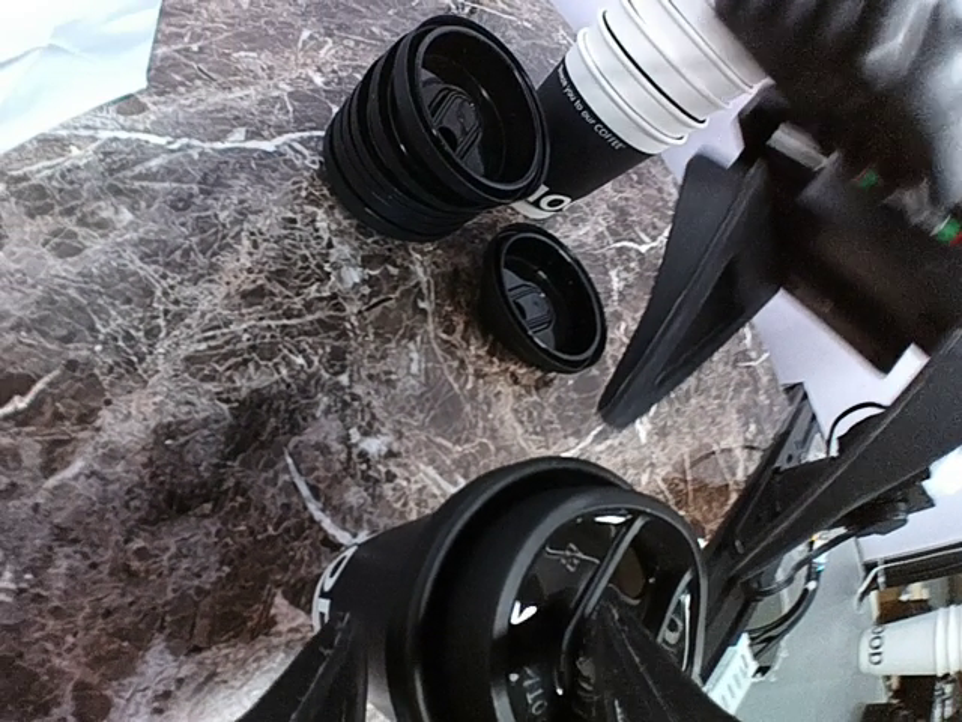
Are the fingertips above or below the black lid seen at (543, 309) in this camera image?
below

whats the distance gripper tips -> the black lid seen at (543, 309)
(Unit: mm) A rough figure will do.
221

